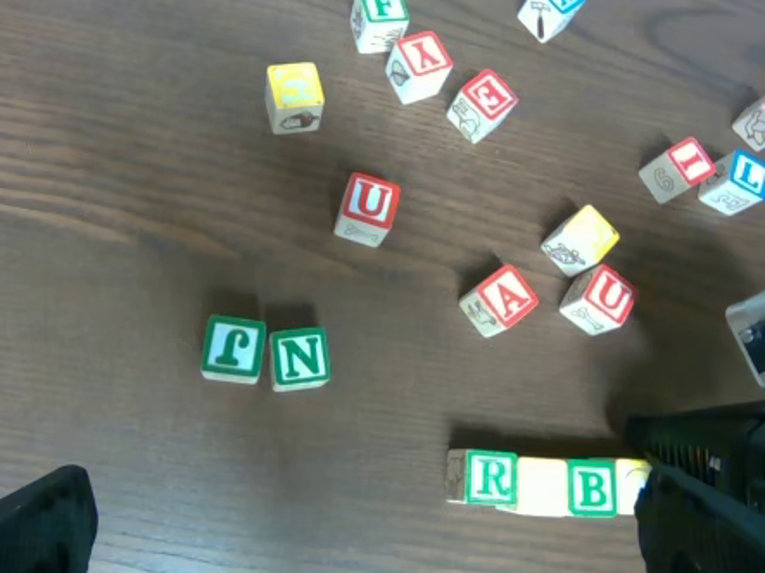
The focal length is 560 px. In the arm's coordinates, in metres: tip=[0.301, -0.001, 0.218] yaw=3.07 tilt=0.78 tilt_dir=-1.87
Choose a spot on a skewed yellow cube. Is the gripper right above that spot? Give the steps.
Skewed yellow cube: at (294, 90)
Spot straight below the gripper: (267, 480)
Gap right in the image ≈ 0.001 m
Gap up in the image ≈ 0.225 m
Image right, in the arm's axes = (cos(yaw), sin(yaw)) = (cos(3.07), sin(3.07)) = (-0.997, 0.072)
Image up, in the arm's axes = (-sin(yaw), cos(yaw)) = (-0.072, -0.997)
Move = gap right · image right + gap up · image up = 0.001 · (-0.997, 0.072) + 0.225 · (-0.072, -0.997) = (-0.017, -0.224) m
Goal = tip + move = (0.301, -0.001) + (-0.017, -0.224) = (0.284, -0.225) m
Distance to move = √((-0.017)² + (-0.224)²) = 0.225 m
Lined up (within 0.02 m)? 0.225 ≥ 0.02, so no
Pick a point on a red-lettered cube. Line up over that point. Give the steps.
Red-lettered cube: at (370, 199)
Spot straight below the gripper: (267, 480)
Gap right in the image ≈ 0.049 m
Gap up in the image ≈ 0.158 m
Image right, in the arm's axes = (cos(yaw), sin(yaw)) = (cos(3.07), sin(3.07)) = (-0.997, 0.072)
Image up, in the arm's axes = (-sin(yaw), cos(yaw)) = (-0.072, -0.997)
Move = gap right · image right + gap up · image up = 0.049 · (-0.997, 0.072) + 0.158 · (-0.072, -0.997) = (-0.060, -0.154) m
Goal = tip + move = (0.301, -0.001) + (-0.060, -0.154) = (0.241, -0.155) m
Distance to move = √((-0.060)² + (-0.154)²) = 0.165 m
Lined up before the move (within 0.02 m)? 0.165 ≥ 0.02, so no
